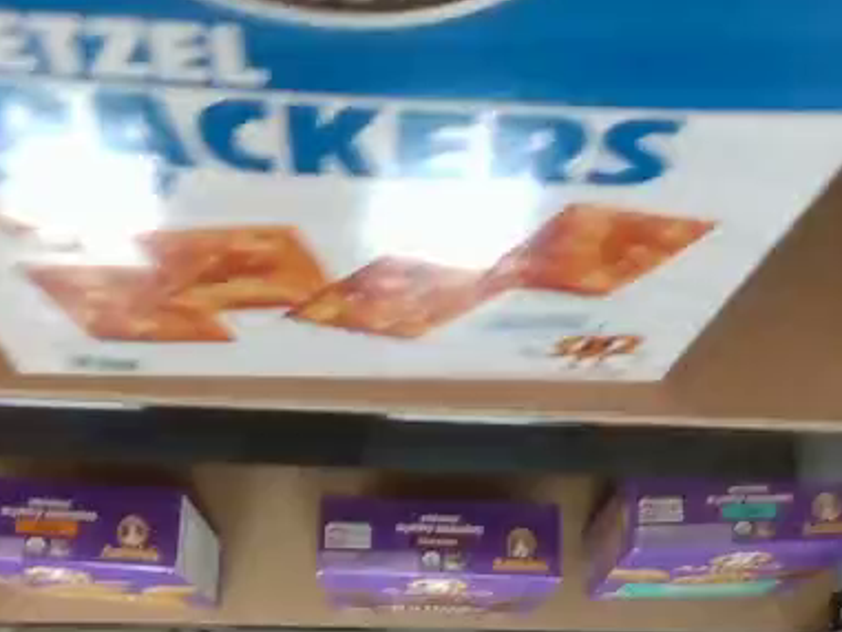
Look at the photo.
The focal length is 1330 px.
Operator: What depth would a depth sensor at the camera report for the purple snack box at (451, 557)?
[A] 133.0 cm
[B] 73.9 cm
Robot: [B] 73.9 cm
